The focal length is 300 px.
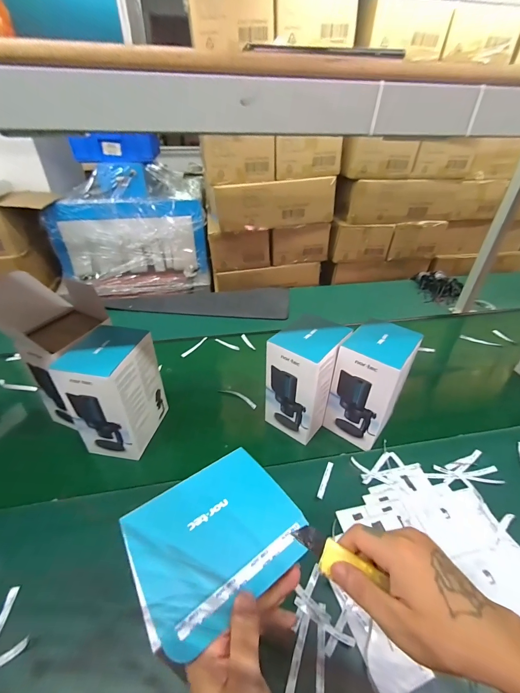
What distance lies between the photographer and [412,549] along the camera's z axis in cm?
23.6

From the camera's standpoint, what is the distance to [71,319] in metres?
0.68

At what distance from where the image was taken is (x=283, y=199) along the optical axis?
45.74 inches

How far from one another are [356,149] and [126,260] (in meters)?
1.24

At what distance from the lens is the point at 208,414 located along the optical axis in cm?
83.1

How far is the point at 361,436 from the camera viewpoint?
63.2 centimetres

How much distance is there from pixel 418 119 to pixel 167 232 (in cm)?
147.9

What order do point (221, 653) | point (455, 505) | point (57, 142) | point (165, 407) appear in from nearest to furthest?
point (221, 653), point (455, 505), point (165, 407), point (57, 142)

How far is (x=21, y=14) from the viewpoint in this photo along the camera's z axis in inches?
10.56

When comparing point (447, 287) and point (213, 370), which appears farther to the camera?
point (447, 287)

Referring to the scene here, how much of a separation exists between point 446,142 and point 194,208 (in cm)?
110.0

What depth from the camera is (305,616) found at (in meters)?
0.41

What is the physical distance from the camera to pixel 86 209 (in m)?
1.44

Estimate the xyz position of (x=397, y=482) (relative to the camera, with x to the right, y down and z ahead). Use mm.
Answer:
(268, 264, 576)

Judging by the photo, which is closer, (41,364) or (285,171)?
(41,364)

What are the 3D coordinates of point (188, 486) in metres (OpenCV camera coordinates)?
(-0.078, 0.153, 0.323)

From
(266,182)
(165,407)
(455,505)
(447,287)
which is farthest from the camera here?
(447,287)

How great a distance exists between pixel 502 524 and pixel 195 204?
1.61 m

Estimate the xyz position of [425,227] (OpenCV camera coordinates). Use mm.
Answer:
(718, -515, 1287)

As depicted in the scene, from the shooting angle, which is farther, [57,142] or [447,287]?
[57,142]

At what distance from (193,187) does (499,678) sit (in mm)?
2166

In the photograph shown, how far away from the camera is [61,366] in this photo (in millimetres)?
517

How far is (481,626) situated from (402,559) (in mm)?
57
